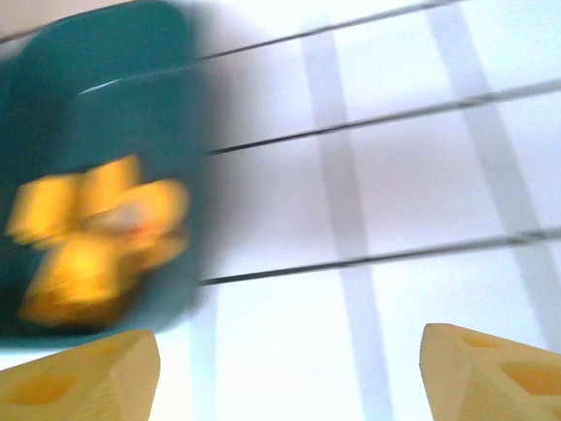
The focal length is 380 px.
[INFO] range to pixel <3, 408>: 0.059 metres
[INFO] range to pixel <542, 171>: 0.233 metres
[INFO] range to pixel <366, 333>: 0.219 metres
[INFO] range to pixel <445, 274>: 0.222 metres
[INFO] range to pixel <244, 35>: 0.333 metres
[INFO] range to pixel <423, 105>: 0.268 metres
